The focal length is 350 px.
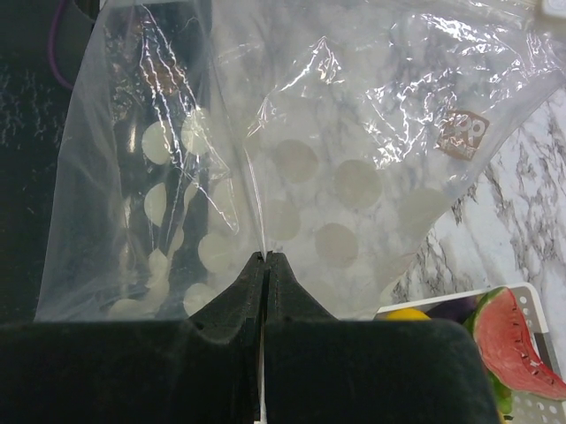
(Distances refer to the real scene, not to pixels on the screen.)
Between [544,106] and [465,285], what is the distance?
39.9 cm

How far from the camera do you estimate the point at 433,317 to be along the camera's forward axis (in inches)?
17.38

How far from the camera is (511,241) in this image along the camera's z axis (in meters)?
0.55

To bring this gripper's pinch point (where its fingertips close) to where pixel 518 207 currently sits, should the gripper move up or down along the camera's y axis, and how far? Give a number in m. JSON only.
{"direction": "up", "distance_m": 0.032}

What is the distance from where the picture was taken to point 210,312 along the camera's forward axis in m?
0.08

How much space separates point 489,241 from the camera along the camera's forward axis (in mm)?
540

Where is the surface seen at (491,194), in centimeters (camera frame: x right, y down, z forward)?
(33.6, -3.2, 56.2)

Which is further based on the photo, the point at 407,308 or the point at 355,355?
the point at 407,308

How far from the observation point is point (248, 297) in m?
0.09

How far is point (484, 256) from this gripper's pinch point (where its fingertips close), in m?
0.50

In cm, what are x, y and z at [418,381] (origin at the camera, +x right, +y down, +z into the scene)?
(1.1, 1.4, 2.9)

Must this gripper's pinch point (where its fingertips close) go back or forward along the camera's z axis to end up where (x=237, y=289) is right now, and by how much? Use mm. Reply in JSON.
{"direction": "back", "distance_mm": 51}

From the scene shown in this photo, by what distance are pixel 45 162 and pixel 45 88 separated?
0.320 feet

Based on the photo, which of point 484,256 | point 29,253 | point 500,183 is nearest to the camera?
point 29,253

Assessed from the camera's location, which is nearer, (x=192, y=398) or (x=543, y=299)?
(x=192, y=398)

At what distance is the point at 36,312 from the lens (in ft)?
1.22

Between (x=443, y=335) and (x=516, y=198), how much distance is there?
0.66 m

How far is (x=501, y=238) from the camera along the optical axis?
1.797 feet

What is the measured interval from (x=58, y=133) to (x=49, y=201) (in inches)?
3.40

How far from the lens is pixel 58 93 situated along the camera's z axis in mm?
431

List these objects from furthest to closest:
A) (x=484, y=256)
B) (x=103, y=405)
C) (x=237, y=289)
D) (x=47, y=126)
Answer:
(x=484, y=256), (x=47, y=126), (x=237, y=289), (x=103, y=405)

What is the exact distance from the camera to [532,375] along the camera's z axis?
1.325 feet

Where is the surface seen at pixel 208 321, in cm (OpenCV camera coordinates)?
(-1.7, 2.4, 7.6)

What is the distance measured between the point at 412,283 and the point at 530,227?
0.25 meters

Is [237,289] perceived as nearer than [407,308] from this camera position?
Yes

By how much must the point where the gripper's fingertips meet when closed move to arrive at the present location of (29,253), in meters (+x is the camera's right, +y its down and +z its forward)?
(-0.282, 0.025, 0.235)
